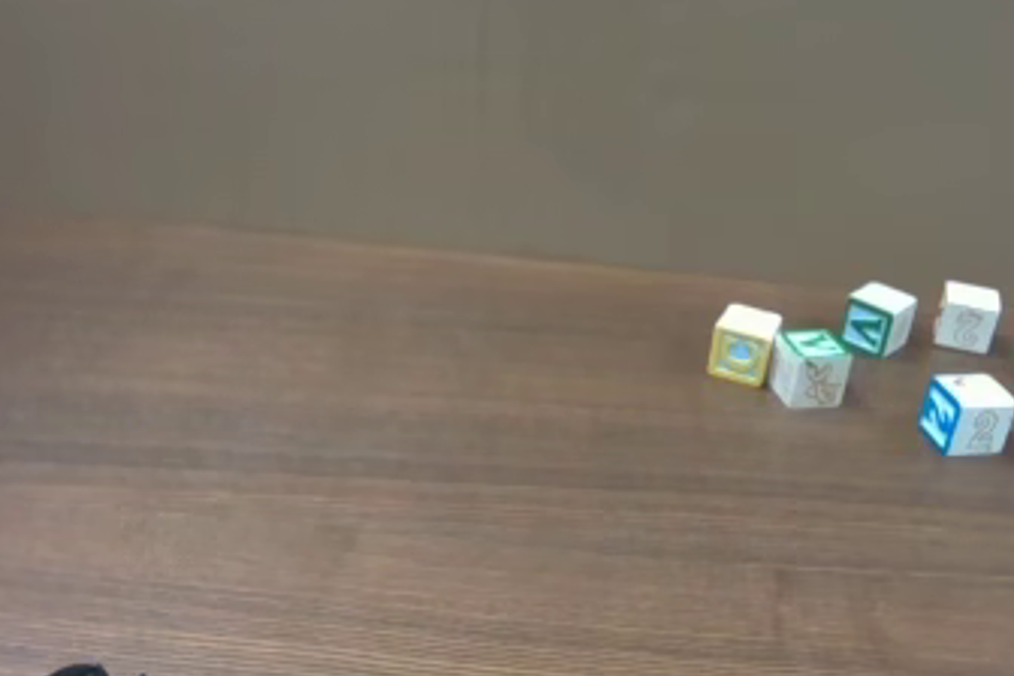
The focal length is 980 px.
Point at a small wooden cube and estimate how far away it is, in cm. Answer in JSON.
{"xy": [970, 405], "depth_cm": 45.9}
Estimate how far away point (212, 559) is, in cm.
36.0
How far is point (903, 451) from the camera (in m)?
0.470
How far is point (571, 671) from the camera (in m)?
0.330
